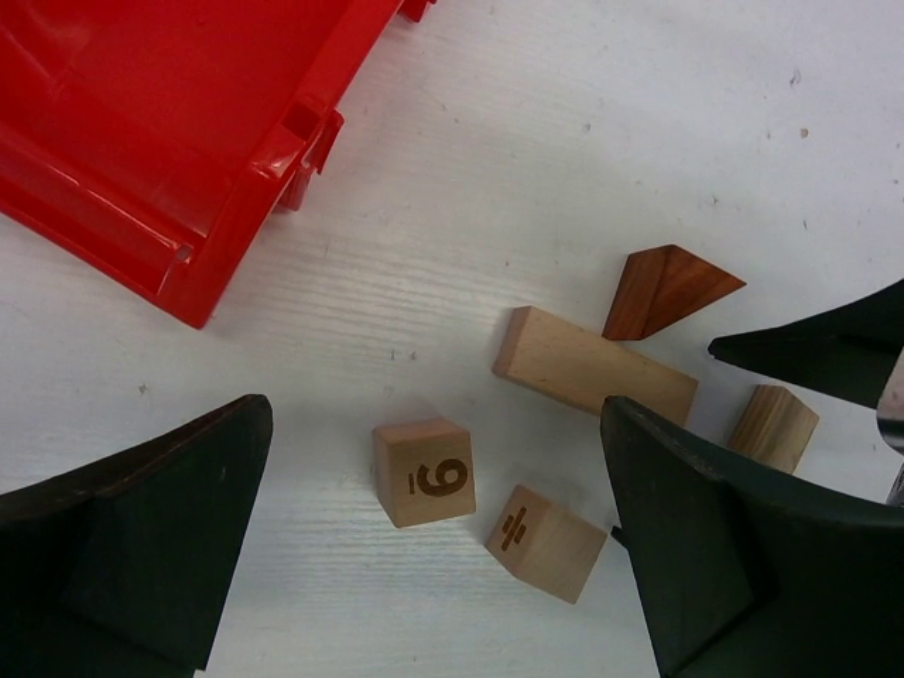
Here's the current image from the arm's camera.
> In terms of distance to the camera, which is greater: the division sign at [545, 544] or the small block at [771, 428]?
small block
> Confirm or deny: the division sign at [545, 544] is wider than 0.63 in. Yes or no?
Yes.
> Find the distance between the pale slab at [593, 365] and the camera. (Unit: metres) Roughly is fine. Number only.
0.23
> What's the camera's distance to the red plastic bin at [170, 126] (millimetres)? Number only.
185
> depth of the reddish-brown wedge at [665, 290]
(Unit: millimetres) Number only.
220
